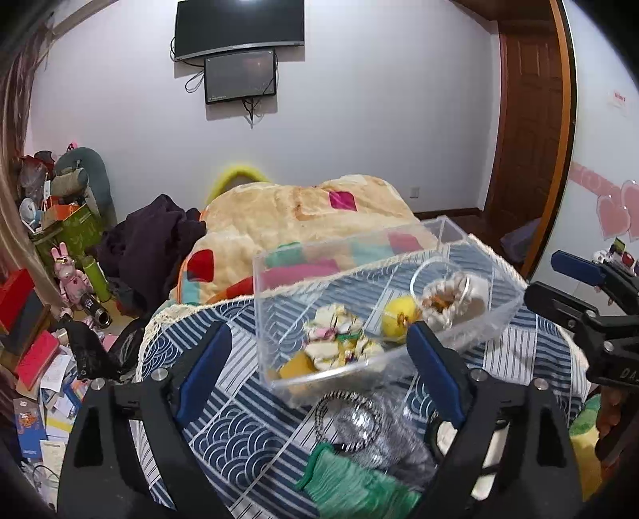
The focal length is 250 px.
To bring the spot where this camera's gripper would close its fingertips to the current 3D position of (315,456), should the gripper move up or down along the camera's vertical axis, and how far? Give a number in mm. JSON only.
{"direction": "down", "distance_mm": 102}

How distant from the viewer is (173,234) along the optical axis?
1.821ft

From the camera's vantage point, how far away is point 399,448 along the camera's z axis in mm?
137

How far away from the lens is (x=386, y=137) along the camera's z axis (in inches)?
57.87

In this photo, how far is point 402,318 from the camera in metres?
0.210

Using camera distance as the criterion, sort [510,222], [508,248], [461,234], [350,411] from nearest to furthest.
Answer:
[350,411] < [461,234] < [508,248] < [510,222]

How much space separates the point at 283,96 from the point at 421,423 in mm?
1497

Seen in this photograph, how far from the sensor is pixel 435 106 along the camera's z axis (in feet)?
4.592

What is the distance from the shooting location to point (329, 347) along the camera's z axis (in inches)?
7.47

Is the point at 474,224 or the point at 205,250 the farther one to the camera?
the point at 474,224

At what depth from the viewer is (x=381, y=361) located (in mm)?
159

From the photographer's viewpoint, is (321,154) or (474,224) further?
(474,224)

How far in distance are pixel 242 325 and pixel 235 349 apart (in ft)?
0.121

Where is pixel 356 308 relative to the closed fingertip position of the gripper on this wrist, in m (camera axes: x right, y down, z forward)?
(0.043, 0.025, 0.155)

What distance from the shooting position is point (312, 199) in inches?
28.77

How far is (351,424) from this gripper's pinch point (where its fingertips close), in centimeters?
10.9

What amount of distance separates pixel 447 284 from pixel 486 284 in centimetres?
4.9

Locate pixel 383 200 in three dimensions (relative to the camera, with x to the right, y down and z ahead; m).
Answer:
(0.213, -0.194, 0.789)

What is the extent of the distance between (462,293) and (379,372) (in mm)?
97

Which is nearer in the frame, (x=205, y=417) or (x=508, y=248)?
(x=205, y=417)

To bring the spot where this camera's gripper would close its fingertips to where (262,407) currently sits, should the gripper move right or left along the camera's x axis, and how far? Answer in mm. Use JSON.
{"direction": "left", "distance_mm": 54}

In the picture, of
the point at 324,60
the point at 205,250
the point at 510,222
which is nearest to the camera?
the point at 205,250

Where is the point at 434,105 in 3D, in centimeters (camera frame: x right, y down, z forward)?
(83.4, -110.9, 139.3)

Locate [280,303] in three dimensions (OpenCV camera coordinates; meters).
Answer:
(-0.049, 0.056, 0.301)

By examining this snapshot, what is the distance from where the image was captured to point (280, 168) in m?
1.419

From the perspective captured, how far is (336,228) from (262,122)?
0.999 metres

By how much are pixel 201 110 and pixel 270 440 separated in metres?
1.482
